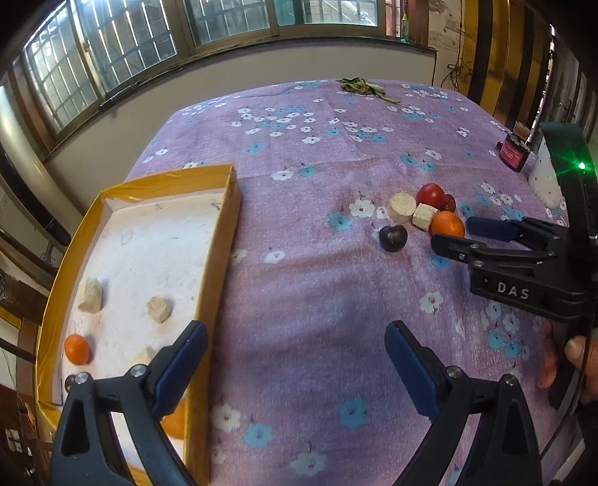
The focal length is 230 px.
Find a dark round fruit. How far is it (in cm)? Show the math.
Position in the image: (393, 237)
Endpoints: (392, 226), (395, 252)
Size in the image = √((395 - 392)² + (252 - 226)²) = 26 px
Real size ≈ 2.2 cm
Depth = focal length · real size / size in the image = 230 · 2.2 / 26 = 19.5 cm
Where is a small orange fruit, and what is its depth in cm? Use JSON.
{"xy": [445, 221], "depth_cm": 17.4}
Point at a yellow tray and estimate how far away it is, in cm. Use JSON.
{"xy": [183, 181], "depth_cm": 24.6}
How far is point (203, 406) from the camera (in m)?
0.129
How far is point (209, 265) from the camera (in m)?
0.165
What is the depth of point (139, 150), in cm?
108.9
